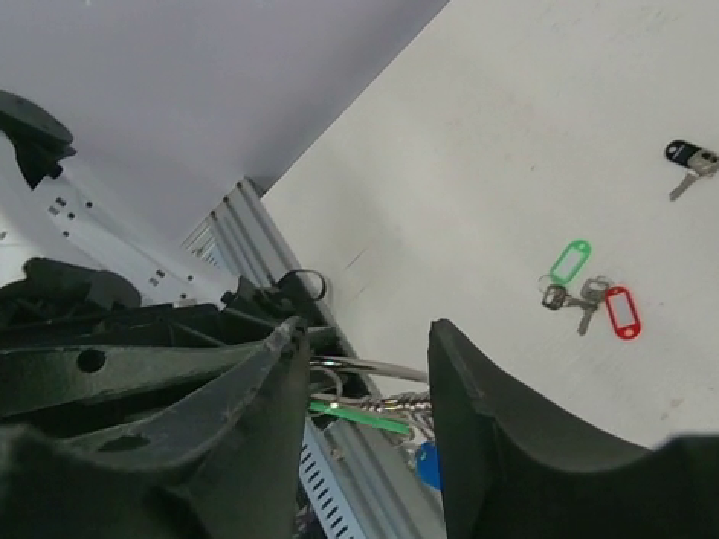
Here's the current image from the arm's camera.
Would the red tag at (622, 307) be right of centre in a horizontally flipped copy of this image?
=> no
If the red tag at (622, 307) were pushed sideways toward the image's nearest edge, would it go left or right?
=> right
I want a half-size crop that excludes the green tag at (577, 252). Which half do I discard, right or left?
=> right
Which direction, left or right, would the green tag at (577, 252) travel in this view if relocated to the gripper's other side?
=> left
